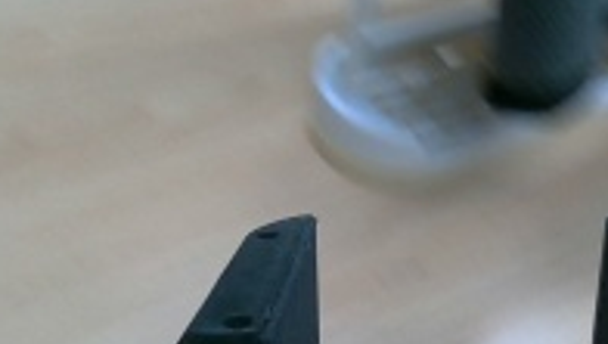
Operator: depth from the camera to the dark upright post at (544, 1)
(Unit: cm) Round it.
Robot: Approx. 17 centimetres
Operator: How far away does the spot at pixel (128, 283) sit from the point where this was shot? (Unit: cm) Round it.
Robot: Approx. 21 centimetres
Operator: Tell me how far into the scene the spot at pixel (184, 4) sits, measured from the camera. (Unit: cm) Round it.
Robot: Approx. 34 centimetres
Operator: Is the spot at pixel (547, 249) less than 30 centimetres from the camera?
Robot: Yes
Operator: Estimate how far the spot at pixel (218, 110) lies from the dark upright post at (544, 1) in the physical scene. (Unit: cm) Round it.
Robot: Approx. 14 centimetres
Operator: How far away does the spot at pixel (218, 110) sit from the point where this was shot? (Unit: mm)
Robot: Approx. 277 millimetres
